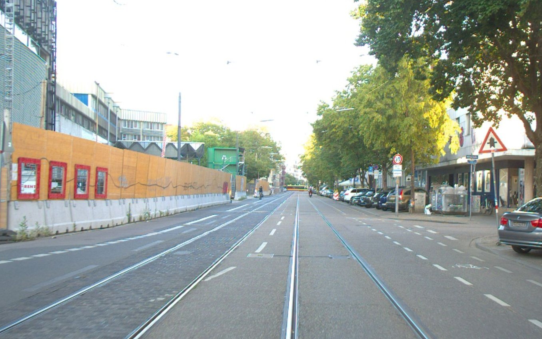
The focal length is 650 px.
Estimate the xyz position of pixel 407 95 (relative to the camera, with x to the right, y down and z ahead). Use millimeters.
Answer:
(8564, -4445, 40212)

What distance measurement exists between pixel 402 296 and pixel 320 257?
199 inches

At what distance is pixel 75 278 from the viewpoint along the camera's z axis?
10.4 meters

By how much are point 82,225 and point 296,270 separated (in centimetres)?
1253

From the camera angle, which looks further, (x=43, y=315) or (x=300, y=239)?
(x=300, y=239)

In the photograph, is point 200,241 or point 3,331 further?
point 200,241

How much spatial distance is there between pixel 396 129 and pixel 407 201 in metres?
6.56

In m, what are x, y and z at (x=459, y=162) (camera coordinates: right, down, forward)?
(13.71, -0.47, 46.44)

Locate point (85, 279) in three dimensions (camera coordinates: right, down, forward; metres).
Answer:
(-2.92, 1.65, 10.28)

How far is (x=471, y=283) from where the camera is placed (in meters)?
10.5

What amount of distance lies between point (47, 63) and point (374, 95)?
42.5 metres

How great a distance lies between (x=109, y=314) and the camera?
7.53m

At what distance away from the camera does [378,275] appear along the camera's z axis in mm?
11250

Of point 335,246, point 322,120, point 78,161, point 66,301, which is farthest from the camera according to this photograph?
point 322,120

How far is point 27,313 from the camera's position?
24.4 ft

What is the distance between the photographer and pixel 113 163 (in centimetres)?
2612

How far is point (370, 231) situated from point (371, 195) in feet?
108

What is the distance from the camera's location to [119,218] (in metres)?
26.4

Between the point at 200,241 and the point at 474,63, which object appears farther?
the point at 474,63

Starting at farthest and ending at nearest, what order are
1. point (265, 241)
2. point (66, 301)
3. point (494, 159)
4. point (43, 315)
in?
point (494, 159), point (265, 241), point (66, 301), point (43, 315)

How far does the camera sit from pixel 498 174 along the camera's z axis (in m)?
38.0

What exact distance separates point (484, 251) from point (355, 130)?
36.2 m

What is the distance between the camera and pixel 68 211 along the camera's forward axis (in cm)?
2126
